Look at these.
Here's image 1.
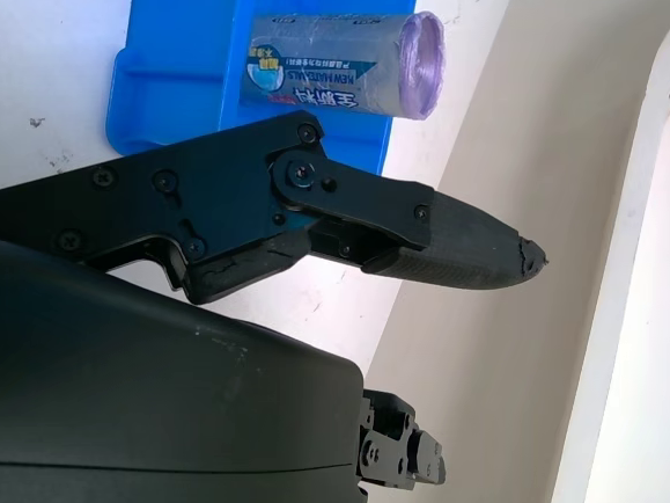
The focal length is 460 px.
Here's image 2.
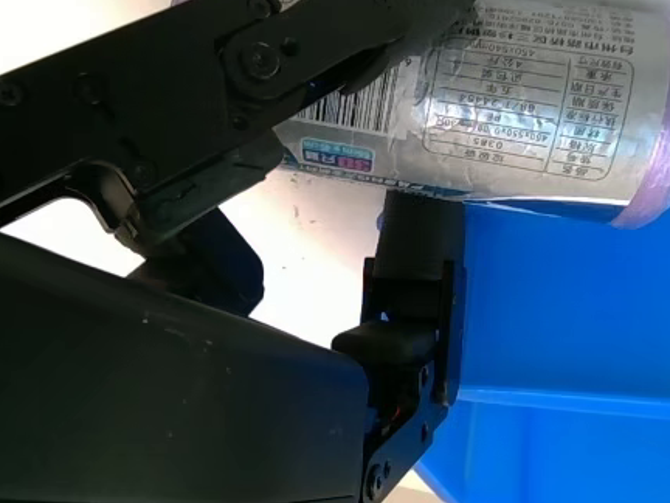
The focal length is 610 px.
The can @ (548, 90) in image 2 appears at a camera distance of 0.12 m.
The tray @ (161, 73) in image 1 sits 0.19 m from the camera.
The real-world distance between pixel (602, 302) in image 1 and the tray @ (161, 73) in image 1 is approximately 0.56 m.
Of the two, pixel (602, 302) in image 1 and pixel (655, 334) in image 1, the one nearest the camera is pixel (602, 302) in image 1.
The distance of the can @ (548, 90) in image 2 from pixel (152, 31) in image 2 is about 0.08 m.
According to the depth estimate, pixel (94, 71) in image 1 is 0.19 m from the camera.
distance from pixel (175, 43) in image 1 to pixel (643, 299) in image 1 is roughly 0.74 m
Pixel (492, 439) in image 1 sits 0.71 m from the camera.
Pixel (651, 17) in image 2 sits 0.12 m from the camera.
